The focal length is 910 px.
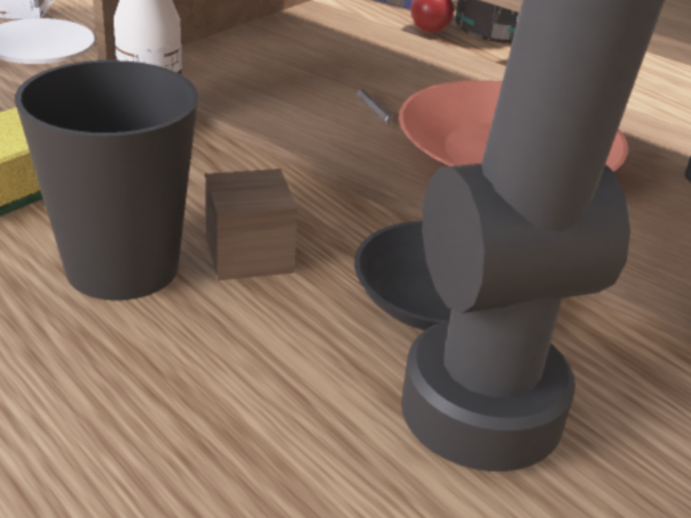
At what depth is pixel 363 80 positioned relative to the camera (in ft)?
2.511

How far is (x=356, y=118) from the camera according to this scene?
704 mm

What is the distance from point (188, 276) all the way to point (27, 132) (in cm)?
12.6

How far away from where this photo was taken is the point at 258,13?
0.860m

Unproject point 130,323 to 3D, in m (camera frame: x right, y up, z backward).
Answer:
(-0.117, -0.035, -0.499)

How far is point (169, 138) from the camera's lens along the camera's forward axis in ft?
1.515

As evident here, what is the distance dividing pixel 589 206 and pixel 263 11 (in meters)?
0.565

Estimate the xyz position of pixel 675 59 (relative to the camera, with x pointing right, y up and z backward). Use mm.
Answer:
(167, 101, -456)

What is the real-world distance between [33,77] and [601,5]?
1.021 feet

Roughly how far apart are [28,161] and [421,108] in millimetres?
283

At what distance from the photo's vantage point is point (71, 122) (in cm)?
51.6

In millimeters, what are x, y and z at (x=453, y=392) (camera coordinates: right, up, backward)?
(50, -62, -420)

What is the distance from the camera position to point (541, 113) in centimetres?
33.3

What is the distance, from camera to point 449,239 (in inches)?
15.23

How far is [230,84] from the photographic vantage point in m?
0.738

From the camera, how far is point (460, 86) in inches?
28.18
